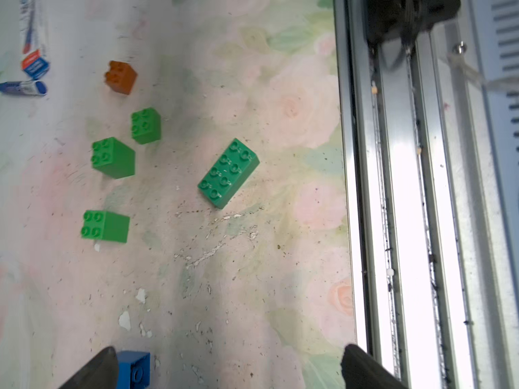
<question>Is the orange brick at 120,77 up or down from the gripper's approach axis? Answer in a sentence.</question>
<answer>For pointing at the orange brick at 120,77, the required vertical shift in the gripper frame is up.</answer>
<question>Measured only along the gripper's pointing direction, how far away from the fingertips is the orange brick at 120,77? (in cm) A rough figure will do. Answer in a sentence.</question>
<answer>The along-axis distance from the fingertips to the orange brick at 120,77 works out to 29 cm.</answer>
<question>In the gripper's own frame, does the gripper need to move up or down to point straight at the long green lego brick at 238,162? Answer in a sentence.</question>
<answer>In the gripper's own frame, the vertical direction toward the long green lego brick at 238,162 is up.</answer>
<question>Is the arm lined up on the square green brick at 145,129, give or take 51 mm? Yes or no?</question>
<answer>no</answer>
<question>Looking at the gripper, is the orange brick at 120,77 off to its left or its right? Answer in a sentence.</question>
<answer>To line up with the orange brick at 120,77, the gripper must shift left.</answer>
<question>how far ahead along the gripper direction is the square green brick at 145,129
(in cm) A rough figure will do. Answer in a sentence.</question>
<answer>In the pointing direction, the distance still to close between the jaws and the square green brick at 145,129 is 23 cm.</answer>
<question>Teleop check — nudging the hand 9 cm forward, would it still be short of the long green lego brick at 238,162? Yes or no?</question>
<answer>yes</answer>
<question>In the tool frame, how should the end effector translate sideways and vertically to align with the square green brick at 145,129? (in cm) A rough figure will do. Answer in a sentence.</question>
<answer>The alignment correction needed for the square green brick at 145,129 in gripper coordinates is 10 cm to the left and 5 cm up.</answer>
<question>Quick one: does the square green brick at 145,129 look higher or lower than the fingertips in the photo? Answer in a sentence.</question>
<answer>The square green brick at 145,129 is higher in the photo.</answer>
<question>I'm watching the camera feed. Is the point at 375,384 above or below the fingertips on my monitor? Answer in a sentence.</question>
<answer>The point at 375,384 appears below the fingertips in the image.</answer>
